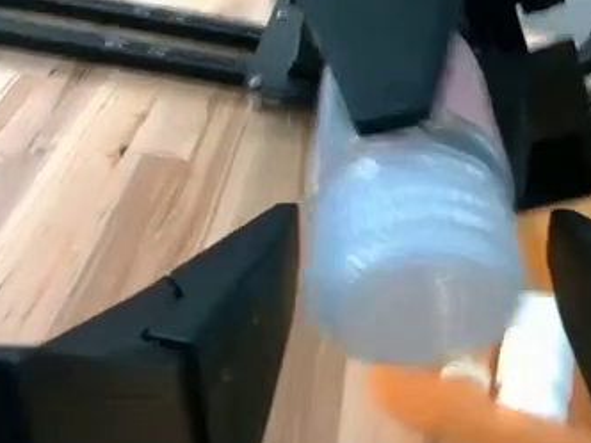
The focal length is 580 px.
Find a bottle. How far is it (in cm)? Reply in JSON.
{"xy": [413, 269], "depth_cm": 8.7}
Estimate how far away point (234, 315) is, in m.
0.071
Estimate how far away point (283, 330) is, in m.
0.095
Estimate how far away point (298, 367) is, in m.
0.320
